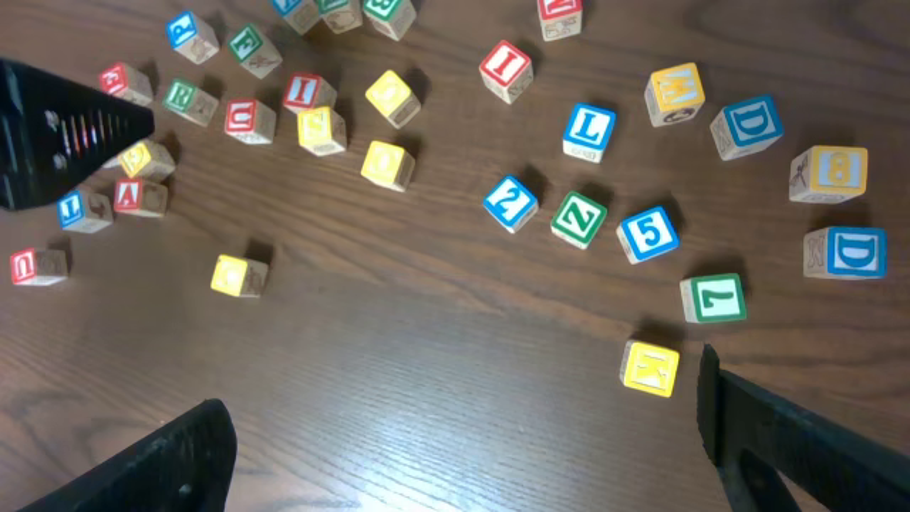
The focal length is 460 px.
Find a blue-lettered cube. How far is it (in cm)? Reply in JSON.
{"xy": [509, 204], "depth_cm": 33.8}
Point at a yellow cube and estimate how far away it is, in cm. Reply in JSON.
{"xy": [649, 360], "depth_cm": 30.4}
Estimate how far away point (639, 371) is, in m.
0.305
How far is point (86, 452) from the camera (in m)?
0.441
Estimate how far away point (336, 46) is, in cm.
42.5
